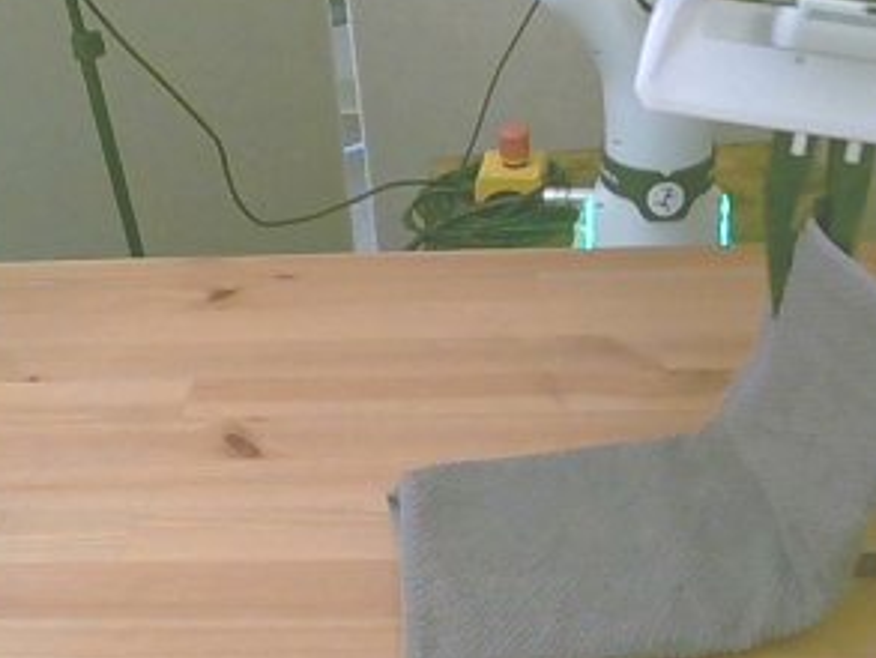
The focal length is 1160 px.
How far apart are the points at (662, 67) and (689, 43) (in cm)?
1.7
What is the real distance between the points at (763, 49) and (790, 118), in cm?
3.7
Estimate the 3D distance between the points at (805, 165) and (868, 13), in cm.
8.1
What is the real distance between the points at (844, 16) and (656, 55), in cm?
9.1
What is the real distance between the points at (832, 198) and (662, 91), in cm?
10.4
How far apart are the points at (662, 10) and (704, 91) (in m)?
0.045
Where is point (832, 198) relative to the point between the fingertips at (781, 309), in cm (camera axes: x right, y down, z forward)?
1.8, -5.6, -3.2
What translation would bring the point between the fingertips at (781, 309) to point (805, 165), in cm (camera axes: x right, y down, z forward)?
0.3, -7.2, -3.6
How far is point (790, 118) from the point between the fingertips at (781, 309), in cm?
10.6
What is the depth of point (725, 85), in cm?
57.5
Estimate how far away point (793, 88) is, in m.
0.572
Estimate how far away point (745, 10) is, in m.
0.566
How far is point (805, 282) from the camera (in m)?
0.608
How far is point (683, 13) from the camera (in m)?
0.565
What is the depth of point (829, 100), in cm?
57.2
